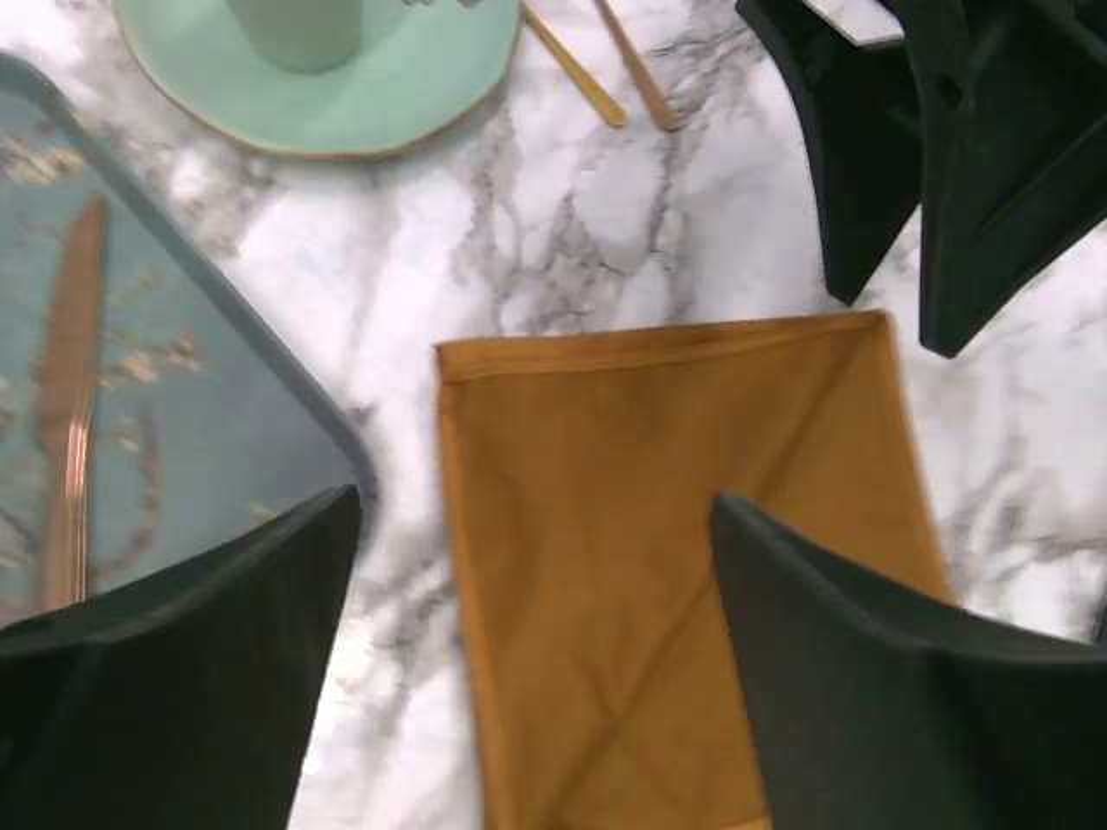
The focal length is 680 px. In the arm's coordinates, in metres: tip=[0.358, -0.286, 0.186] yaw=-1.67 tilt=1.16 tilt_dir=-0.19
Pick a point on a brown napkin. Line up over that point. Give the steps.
Brown napkin: pixel (590, 445)
Spot straight below the gripper: (466, 563)
Gap right in the image ~ 0.058 m
Gap up in the image ~ 0.057 m
Image right, in the arm's axes = (cos(yaw), sin(yaw)) = (cos(-1.67), sin(-1.67)) = (-0.099, -0.995)
Image up, in the arm's axes = (-sin(yaw), cos(yaw)) = (0.995, -0.099)
Move = gap right * image right + gap up * image up = 0.058 * (-0.099, -0.995) + 0.057 * (0.995, -0.099) = (0.051, -0.063) m
New position = tip + move = (0.358, -0.286) + (0.051, -0.063) = (0.409, -0.349) m
Distance to move = sqrt(0.051**2 + (-0.063)**2) = 0.081 m
Lined up before moving (within 0.02 m)? 0.081 >= 0.02, so no
